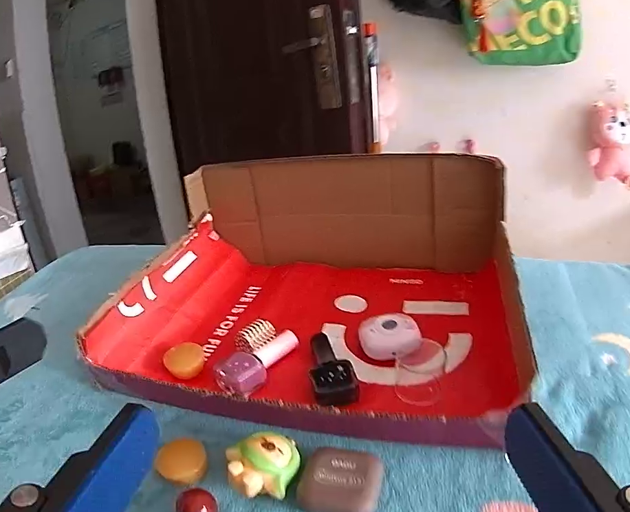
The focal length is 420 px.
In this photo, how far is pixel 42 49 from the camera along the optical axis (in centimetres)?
186.1

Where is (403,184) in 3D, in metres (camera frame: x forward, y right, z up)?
(0.445, 0.095, 0.078)

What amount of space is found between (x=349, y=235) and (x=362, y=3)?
96.6 cm

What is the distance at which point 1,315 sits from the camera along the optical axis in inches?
19.72

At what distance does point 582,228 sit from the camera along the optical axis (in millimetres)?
1138

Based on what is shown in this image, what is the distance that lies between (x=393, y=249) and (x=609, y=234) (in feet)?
3.47

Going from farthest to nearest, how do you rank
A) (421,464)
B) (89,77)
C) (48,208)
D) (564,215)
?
(89,77) → (48,208) → (564,215) → (421,464)

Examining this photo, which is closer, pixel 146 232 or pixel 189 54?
pixel 189 54

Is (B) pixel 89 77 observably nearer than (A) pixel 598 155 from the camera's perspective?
No

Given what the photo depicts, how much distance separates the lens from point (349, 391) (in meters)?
0.29

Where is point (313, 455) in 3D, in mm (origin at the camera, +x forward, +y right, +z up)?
(244, -2, -125)

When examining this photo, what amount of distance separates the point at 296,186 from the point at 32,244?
7.665 feet

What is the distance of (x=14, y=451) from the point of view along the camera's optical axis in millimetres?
267

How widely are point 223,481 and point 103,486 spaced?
20.3 centimetres

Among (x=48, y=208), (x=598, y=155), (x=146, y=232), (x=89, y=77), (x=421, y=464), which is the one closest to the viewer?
(x=421, y=464)

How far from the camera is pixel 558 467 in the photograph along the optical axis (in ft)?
0.23

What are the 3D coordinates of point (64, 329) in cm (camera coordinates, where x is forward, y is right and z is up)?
(44.9, -31.1, -8.5)

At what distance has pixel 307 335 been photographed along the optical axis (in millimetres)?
388

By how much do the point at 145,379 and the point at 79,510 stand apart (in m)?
0.25

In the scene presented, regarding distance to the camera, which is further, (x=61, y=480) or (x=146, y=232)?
(x=146, y=232)

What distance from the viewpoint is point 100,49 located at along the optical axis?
3.92 metres

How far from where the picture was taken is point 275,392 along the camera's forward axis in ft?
1.06

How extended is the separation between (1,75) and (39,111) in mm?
388
